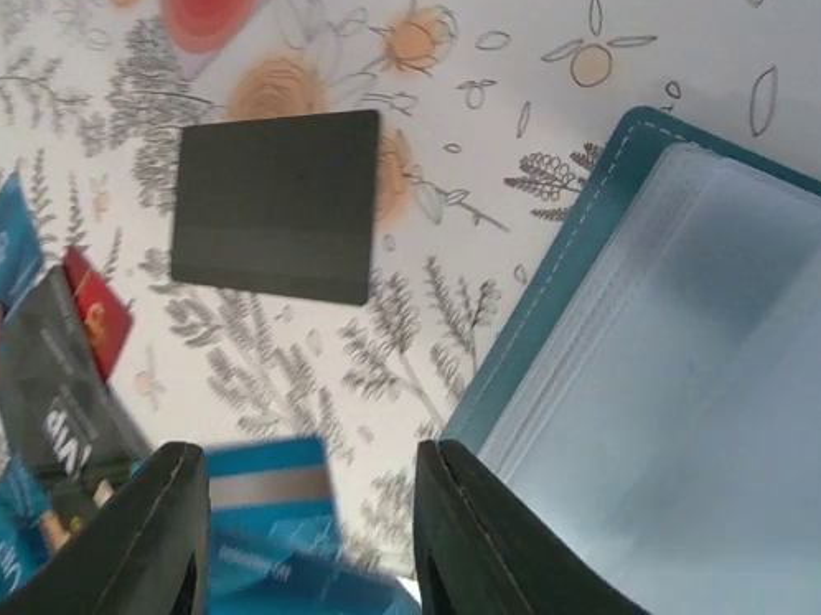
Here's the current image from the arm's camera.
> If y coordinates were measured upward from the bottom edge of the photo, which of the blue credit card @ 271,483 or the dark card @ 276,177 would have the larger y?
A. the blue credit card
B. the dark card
B
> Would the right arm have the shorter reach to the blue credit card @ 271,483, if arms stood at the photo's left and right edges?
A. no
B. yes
A
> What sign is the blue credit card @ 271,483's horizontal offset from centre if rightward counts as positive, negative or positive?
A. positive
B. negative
B
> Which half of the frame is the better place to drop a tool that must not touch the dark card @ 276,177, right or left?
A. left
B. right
B
